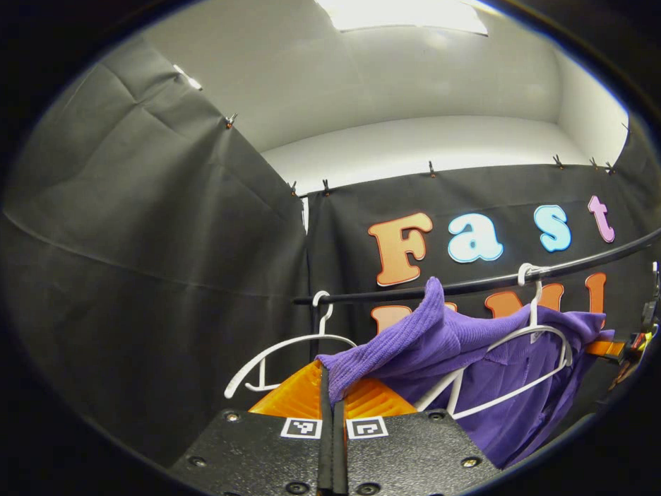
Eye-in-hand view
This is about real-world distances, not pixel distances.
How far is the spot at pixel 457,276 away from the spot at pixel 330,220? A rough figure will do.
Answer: I'd say 720mm.
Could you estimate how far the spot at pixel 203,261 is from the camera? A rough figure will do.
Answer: Around 494mm.
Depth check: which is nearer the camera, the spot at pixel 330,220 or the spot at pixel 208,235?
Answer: The spot at pixel 208,235 is nearer the lens.
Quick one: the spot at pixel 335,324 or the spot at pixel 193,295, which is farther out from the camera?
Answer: The spot at pixel 335,324 lies farther out.
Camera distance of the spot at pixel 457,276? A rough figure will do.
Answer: Maybe 766mm.
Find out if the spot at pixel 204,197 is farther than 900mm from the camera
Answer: No
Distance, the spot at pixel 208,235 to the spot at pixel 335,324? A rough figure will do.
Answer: Just about 695mm.
